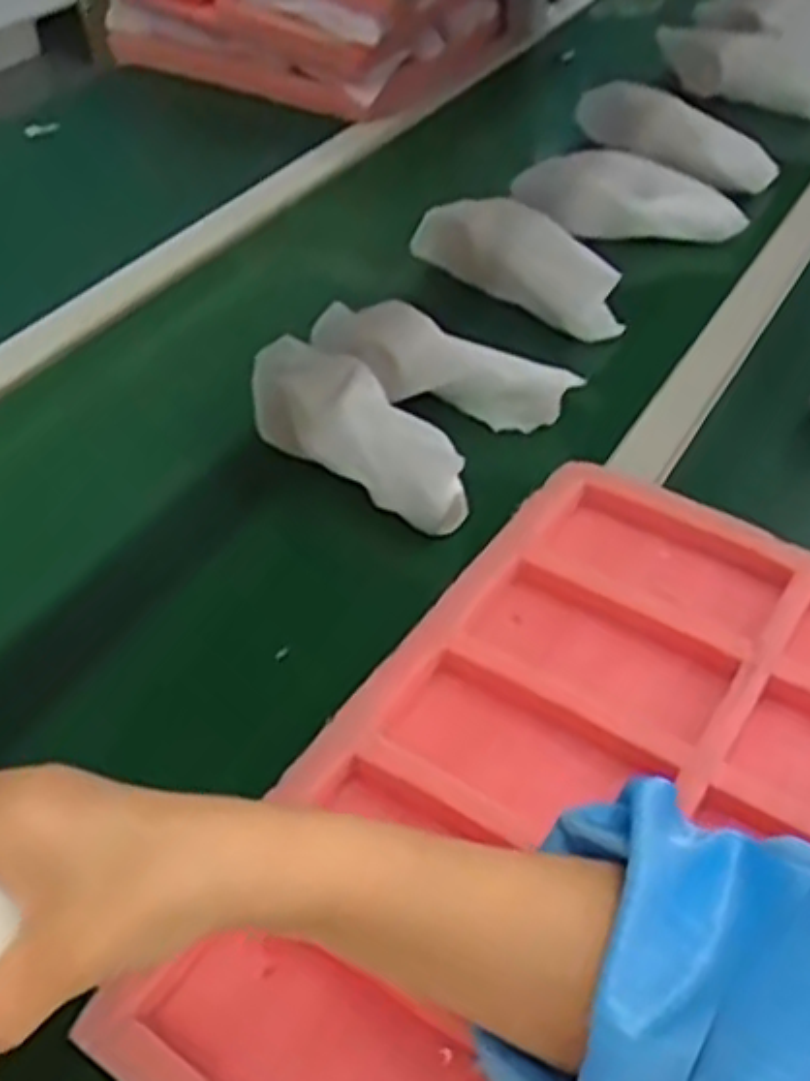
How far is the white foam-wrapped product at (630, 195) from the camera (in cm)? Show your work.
Edge pixels: (510, 195), (734, 203)
Real size ≈ 20.6 cm
Apparent size = √((734 − 510)² + (203 − 195)²) = 224 px
Focal length ≈ 1090 px
Distance from the camera = focal length × real size / apparent size = 1090 × 20.6 / 224 = 100.2 cm
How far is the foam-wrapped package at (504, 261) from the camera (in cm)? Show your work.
Edge pixels: (419, 222), (624, 326)
Real size ≈ 18.6 cm
Apparent size = √((624 − 419)² + (326 − 222)²) = 230 px
Distance from the camera = focal length × real size / apparent size = 1090 × 18.6 / 230 = 88.1 cm
